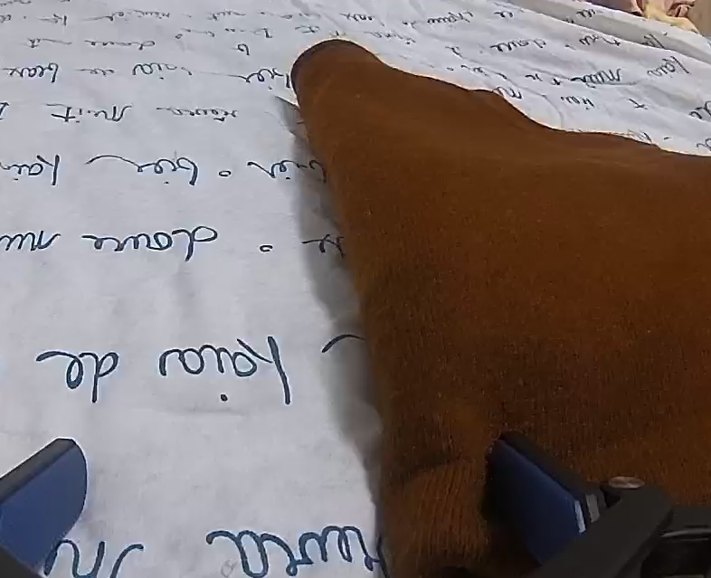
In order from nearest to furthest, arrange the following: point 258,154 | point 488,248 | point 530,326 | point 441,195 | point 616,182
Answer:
1. point 530,326
2. point 488,248
3. point 441,195
4. point 616,182
5. point 258,154

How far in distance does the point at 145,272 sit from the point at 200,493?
0.318 feet

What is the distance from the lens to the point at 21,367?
0.563 ft

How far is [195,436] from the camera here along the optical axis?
0.530 feet

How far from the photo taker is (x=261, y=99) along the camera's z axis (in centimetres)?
36.9

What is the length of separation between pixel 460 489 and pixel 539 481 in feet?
0.064

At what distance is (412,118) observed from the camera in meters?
0.291

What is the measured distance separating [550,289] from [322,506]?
0.084 meters

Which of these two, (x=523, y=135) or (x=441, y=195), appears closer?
(x=441, y=195)

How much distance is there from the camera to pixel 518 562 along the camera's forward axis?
12.4 cm

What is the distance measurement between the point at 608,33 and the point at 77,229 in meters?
0.646

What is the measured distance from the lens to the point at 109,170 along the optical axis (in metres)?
0.278

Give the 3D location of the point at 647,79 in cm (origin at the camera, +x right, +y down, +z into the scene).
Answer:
(24.9, -17.4, 51.6)

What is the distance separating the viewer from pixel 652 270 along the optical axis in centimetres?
19.3

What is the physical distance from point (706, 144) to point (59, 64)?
0.442 m

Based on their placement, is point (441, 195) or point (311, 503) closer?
point (311, 503)

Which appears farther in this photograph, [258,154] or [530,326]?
[258,154]

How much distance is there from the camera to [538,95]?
1.510ft

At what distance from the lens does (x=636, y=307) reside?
17.9 cm

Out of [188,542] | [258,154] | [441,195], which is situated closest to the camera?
[188,542]

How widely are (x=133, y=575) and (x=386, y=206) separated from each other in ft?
0.449

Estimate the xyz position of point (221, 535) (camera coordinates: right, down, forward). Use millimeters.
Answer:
(-28, 53, 137)

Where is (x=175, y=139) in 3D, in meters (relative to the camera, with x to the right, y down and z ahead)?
(-0.086, -0.072, 0.313)
